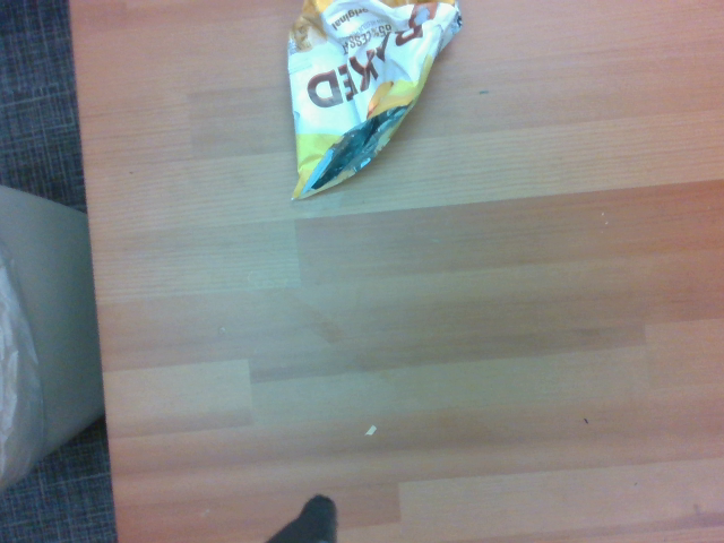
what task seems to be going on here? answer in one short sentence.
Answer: it looks like a gripper may be about to clear some litter off a table.
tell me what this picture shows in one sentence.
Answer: a crumpled baked chip bag and a few tiny scraps sit on a wooden table, with a whitish bin and dark carpet at the left and a dark gripper tip at the bottom.
Compute the depth of the surface at (445, 333) in camera coordinates.
Answer: 439 mm
Depth estimate for the surface at (627, 479), please.
Answer: 442 mm
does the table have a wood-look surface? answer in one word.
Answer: yes
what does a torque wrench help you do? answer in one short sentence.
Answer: it helps you tighten a bolt to a set amount of torque.
